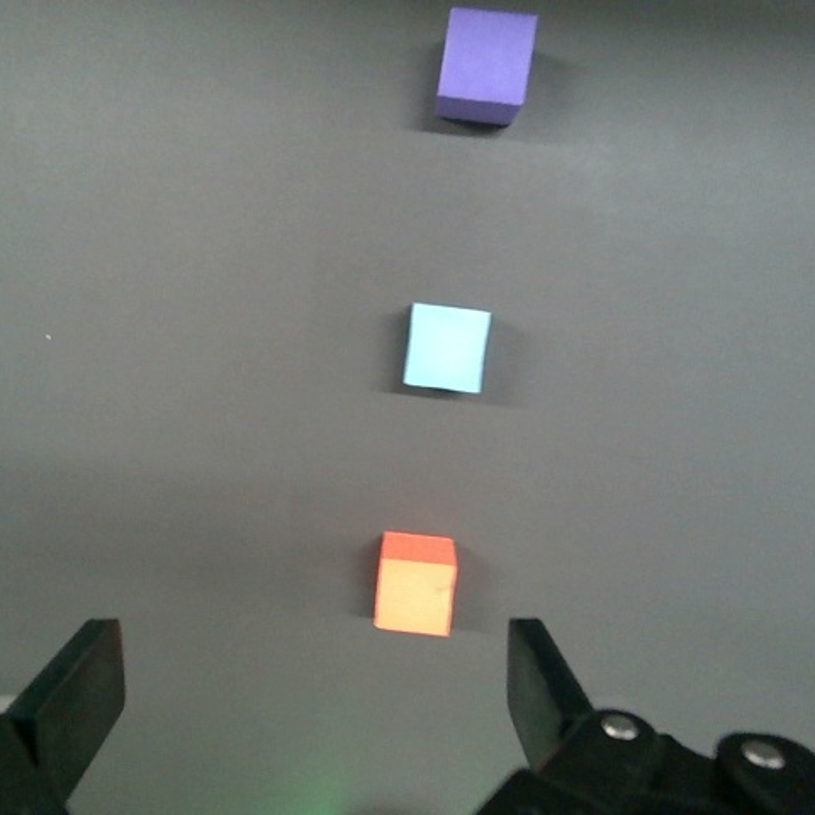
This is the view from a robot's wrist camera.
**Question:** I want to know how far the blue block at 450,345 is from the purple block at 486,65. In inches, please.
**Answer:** 8.0 in.

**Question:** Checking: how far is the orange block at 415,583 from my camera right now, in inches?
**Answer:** 21.4 in.

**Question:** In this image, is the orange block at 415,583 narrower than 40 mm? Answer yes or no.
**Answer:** No.

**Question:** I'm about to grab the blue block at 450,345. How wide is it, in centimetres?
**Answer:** 6.4 cm.

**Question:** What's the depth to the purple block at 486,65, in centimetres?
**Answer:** 46.9 cm.

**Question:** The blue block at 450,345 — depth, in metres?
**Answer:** 0.514 m.

